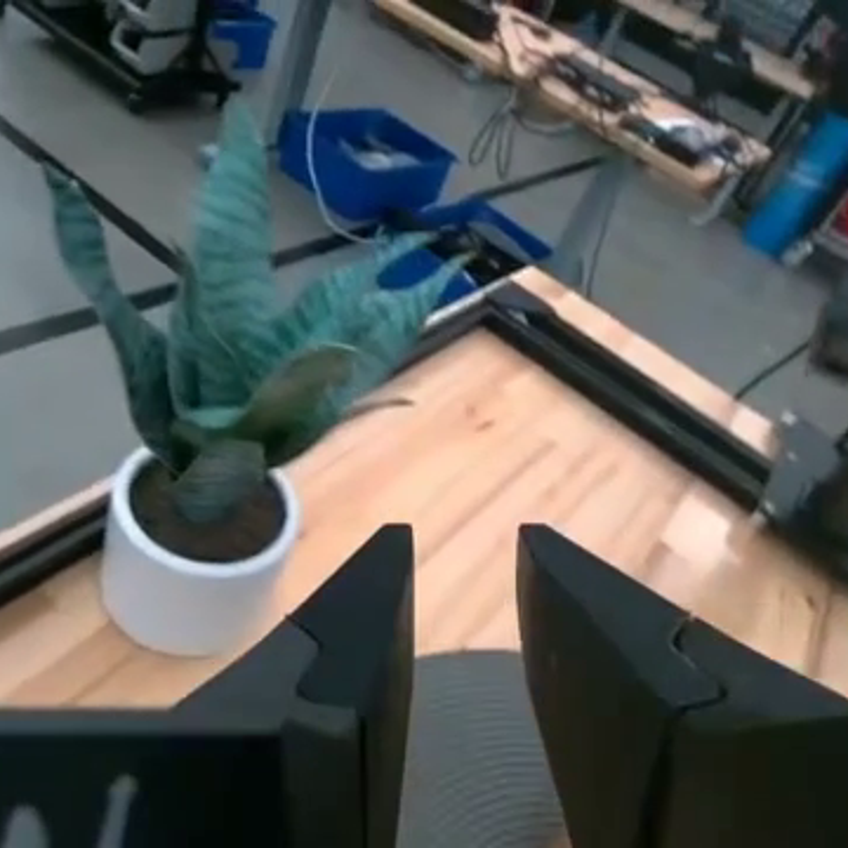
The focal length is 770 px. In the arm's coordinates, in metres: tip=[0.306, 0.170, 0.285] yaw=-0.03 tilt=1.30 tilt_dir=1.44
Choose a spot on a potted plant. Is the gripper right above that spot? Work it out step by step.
Potted plant: pixel (201, 448)
Where the gripper would land: below the picture
Gap right in the picture ≈ -0.051 m
Gap up in the picture ≈ 0.190 m
Picture right, in the arm's axes = (cos(yaw), sin(yaw)) = (cos(-0.03), sin(-0.03)) = (1.000, -0.030)
Picture up, in the arm's axes = (-sin(yaw), cos(yaw)) = (0.030, 1.000)
Move = gap right × picture right + gap up × picture up = -0.051 × (1.000, -0.030) + 0.190 × (0.030, 1.000) = (-0.045, 0.192) m
Target = tip + move = (0.306, 0.170) + (-0.045, 0.192) = (0.261, 0.362) m
Length of the move = √((-0.045)² + 0.192²) = 0.197 m
Lined up (within 0.02 m)? 0.197 ≥ 0.02, so no
